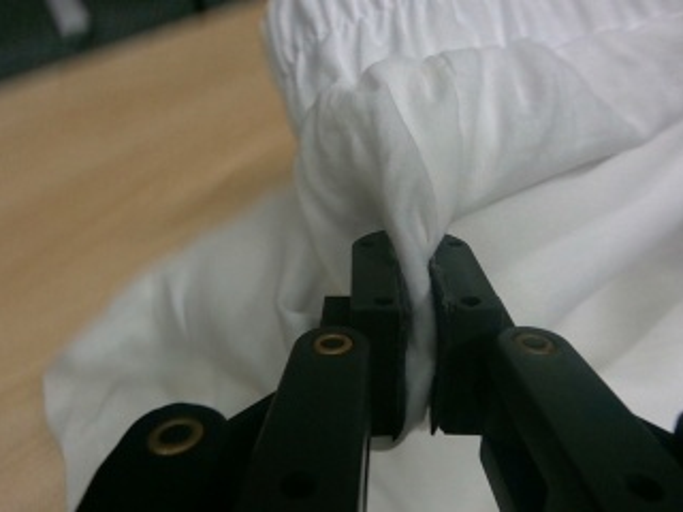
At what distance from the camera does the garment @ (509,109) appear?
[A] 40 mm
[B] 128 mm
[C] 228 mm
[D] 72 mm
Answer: B
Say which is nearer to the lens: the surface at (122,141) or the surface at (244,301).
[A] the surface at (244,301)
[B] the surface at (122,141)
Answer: A
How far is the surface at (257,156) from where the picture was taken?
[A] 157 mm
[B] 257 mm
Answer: B
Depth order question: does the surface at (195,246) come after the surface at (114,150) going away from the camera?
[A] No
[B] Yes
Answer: A
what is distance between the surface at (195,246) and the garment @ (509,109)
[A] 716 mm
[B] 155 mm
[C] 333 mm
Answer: B
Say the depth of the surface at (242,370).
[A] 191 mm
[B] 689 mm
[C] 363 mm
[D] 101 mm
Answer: A
